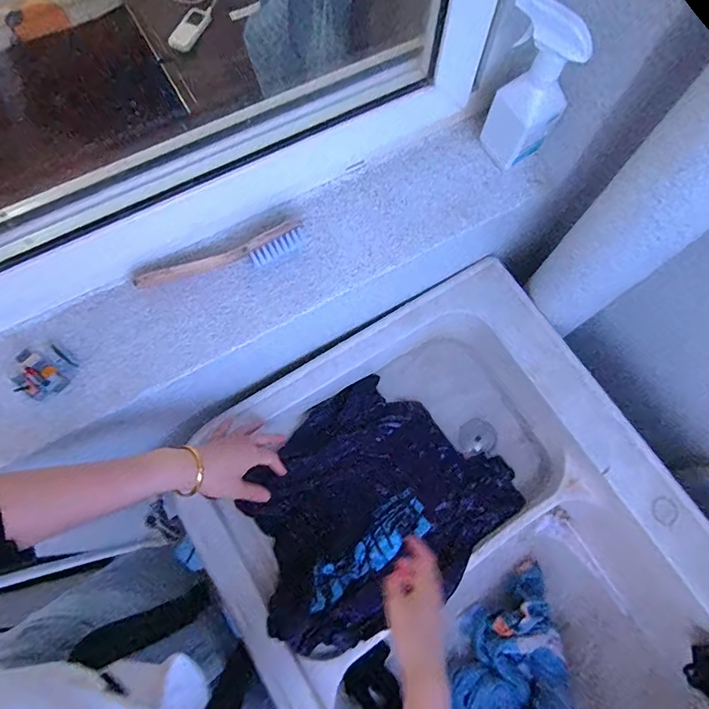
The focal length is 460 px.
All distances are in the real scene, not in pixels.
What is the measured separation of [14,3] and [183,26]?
1.497ft

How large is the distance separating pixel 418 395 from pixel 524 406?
0.180m

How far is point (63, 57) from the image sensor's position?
130.4 cm

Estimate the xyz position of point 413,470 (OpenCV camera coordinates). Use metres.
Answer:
(0.092, 0.182, 0.721)

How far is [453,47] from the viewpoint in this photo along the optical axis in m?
0.507

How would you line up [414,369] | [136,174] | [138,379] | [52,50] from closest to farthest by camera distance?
[136,174]
[138,379]
[414,369]
[52,50]

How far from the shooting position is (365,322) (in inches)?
27.85

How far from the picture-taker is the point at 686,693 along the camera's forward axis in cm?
65.0

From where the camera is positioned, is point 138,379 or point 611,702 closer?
point 138,379

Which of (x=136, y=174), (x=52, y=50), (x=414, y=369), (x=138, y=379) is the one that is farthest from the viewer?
(x=52, y=50)

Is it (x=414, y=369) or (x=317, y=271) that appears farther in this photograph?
(x=414, y=369)

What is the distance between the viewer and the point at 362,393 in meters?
0.752

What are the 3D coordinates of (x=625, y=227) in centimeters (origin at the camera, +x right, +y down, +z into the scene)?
(29.6, -13.8, 50.7)

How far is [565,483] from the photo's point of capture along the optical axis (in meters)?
0.691

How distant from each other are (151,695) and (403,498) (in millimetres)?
410

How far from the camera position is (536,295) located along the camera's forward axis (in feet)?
2.349

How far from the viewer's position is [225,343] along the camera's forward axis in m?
0.553

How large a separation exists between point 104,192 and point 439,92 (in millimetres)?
394

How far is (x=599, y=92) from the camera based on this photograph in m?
0.519

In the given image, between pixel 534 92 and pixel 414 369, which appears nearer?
pixel 534 92

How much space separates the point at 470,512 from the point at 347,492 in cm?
19.1

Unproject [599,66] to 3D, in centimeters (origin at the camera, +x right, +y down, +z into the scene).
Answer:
(26.7, -31.3, 50.7)

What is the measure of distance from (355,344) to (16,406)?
0.421 meters
